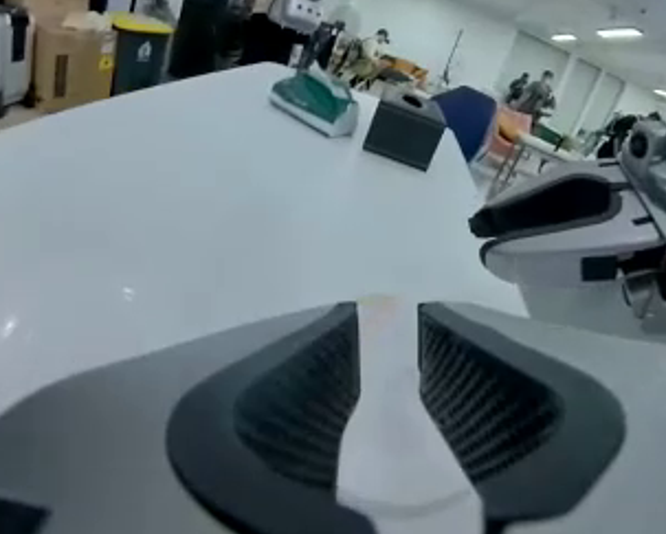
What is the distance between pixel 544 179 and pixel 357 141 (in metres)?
0.404

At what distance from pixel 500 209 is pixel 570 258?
0.208ft

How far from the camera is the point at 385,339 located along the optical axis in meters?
0.271

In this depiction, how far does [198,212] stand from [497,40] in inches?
236.79

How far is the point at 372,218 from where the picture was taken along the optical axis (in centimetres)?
39.5

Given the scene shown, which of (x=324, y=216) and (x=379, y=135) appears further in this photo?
(x=379, y=135)

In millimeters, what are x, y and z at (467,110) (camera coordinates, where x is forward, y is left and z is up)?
(1505, -705, 792)

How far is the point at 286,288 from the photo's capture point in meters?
0.282

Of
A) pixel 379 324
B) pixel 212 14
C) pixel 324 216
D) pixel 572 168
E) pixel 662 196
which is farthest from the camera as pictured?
pixel 212 14

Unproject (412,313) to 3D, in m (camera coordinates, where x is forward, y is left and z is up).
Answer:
(0.301, -0.069, -0.043)

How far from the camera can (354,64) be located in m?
4.357

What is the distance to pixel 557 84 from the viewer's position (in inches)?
170.32

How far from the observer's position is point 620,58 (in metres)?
3.571

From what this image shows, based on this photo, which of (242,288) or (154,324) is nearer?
(154,324)

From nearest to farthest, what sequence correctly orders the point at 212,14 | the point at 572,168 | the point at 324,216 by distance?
the point at 572,168 → the point at 324,216 → the point at 212,14

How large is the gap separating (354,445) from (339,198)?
0.277 metres

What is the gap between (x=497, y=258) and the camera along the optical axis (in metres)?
0.184

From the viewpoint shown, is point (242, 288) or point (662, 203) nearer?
point (662, 203)

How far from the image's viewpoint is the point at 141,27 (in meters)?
1.603

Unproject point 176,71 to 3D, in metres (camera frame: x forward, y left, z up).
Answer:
(2.438, 1.425, 1.569)

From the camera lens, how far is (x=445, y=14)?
4175 mm

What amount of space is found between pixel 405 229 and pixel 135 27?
2.246 meters

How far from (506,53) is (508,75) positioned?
0.396 m
